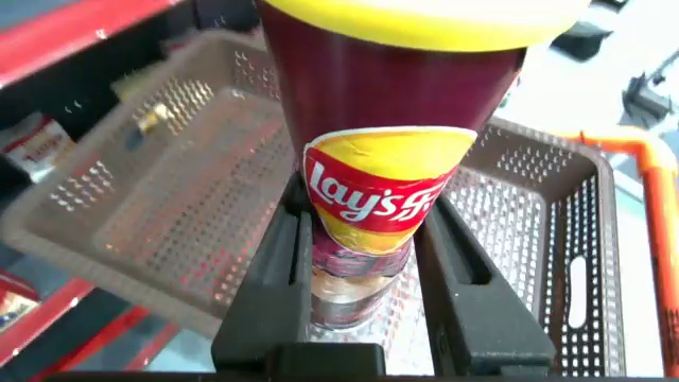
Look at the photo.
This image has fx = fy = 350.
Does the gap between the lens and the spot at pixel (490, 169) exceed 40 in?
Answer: No
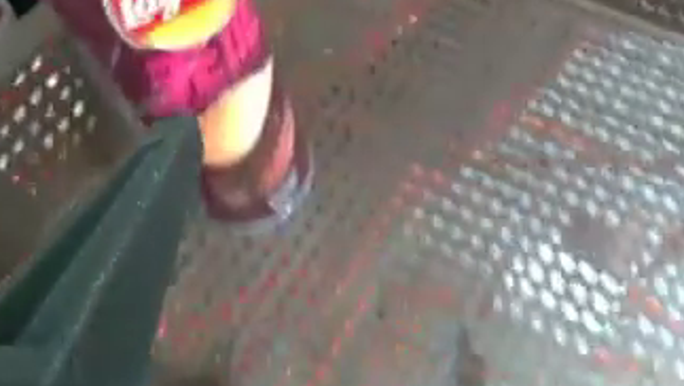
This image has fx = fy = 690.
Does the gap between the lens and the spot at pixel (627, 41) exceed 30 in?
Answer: No
